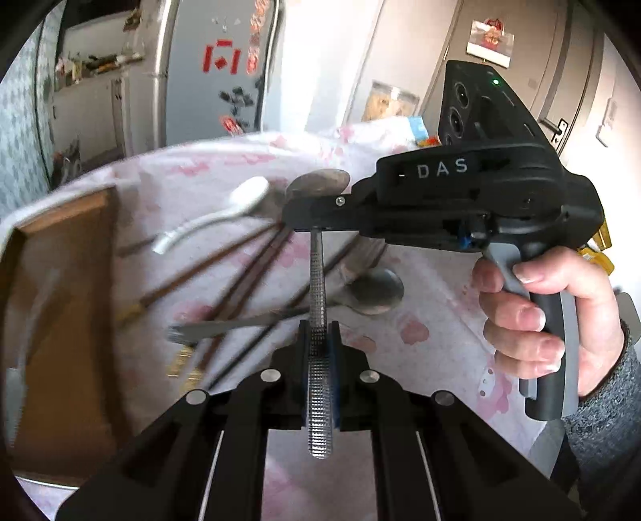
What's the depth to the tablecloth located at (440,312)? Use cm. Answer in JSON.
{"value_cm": 20.6}

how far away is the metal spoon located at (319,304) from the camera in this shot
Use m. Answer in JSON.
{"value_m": 0.130}

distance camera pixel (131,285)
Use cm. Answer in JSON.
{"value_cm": 15.2}

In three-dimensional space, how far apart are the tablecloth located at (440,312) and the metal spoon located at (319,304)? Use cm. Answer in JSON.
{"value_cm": 13.8}

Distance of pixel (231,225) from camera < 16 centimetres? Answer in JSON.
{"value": false}

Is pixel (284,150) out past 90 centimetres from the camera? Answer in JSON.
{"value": false}

